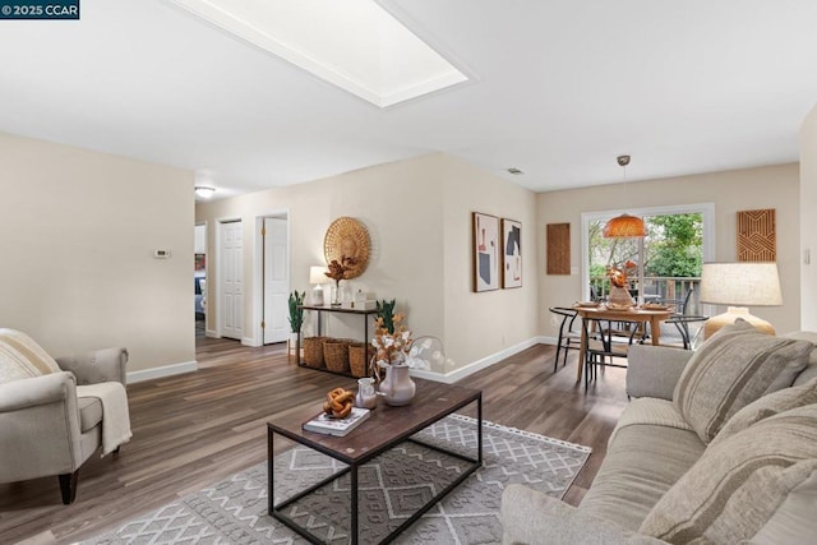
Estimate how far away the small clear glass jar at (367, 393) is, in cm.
210.5
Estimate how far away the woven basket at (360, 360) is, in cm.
438.7
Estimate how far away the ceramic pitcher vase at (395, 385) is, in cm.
214.1
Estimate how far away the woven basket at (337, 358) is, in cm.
460.9
